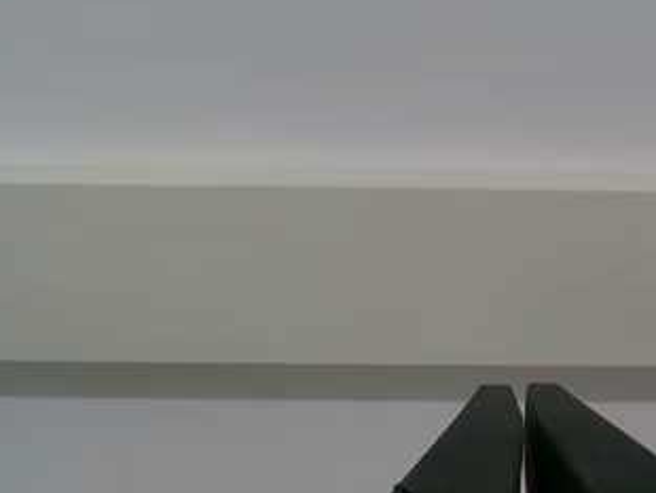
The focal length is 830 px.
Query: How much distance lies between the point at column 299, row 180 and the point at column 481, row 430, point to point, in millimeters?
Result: 395 mm.
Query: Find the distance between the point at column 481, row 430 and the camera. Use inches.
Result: 3.4 in.
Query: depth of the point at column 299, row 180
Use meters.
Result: 0.475 m.
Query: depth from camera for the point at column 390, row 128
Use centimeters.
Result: 47.2 cm.
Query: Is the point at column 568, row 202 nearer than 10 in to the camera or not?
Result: No.
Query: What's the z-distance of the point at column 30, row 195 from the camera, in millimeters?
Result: 485 mm.
